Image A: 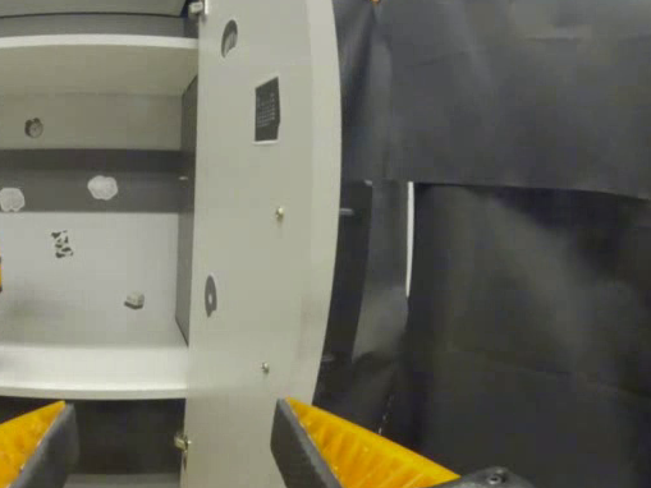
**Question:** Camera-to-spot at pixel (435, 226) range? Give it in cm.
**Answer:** Around 108.2 centimeters

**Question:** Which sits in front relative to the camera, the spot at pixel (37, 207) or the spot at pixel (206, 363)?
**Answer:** The spot at pixel (206, 363)

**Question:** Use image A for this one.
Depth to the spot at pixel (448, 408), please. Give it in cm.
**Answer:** Around 101.5 centimeters

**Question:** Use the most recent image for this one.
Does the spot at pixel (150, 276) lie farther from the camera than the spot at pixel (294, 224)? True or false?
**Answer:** True

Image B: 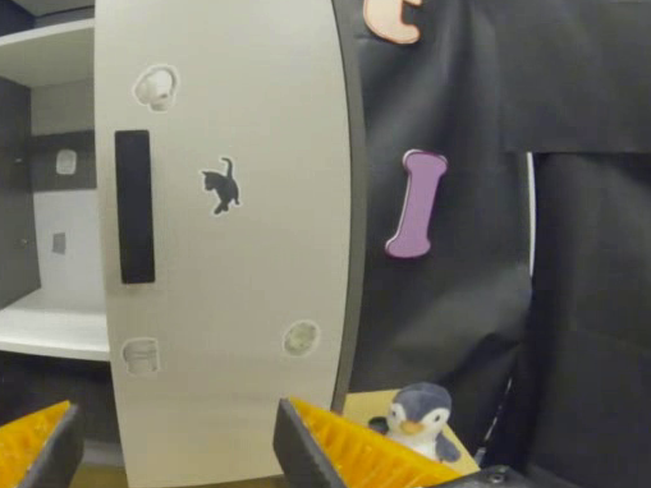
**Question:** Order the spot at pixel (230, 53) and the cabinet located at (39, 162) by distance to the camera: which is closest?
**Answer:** The spot at pixel (230, 53)

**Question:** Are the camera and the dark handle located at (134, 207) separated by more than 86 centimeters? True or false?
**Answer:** False

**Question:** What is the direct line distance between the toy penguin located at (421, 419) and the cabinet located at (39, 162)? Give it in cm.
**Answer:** Around 81.3 centimeters

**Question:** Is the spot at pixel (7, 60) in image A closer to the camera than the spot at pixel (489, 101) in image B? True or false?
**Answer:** True

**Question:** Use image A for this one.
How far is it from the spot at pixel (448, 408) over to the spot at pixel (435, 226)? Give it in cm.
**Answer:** Around 54.3 centimeters

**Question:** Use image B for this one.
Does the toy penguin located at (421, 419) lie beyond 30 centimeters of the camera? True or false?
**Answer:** True

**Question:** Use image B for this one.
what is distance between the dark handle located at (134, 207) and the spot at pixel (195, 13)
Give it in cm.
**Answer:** Around 24.1 centimeters

